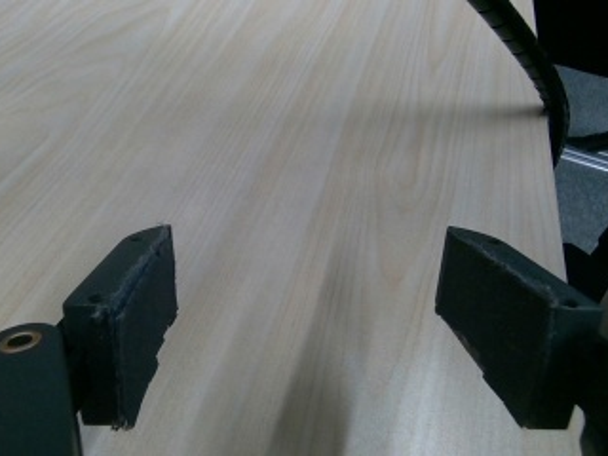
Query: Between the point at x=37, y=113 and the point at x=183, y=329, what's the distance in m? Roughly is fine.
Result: 0.13 m
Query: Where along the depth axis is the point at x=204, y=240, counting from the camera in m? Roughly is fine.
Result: 0.16 m
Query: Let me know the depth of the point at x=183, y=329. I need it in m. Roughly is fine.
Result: 0.14 m
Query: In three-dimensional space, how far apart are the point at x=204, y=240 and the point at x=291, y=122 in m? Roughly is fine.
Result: 0.08 m
